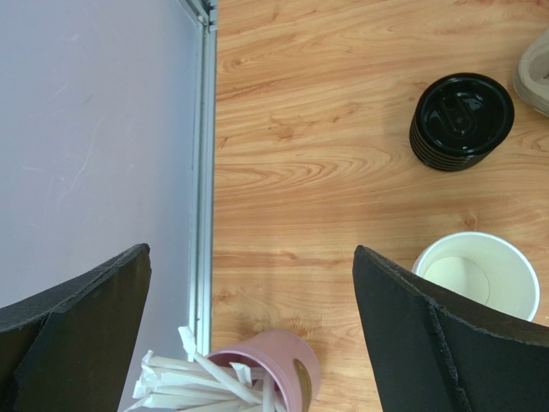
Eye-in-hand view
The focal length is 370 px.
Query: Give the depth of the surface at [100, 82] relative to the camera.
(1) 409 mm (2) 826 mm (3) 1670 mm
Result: (1)
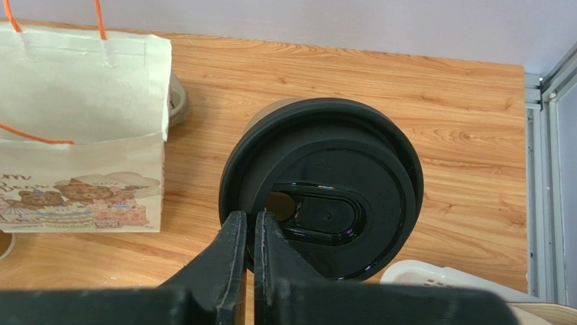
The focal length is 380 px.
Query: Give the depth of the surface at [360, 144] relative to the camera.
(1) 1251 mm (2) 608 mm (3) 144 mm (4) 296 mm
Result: (3)
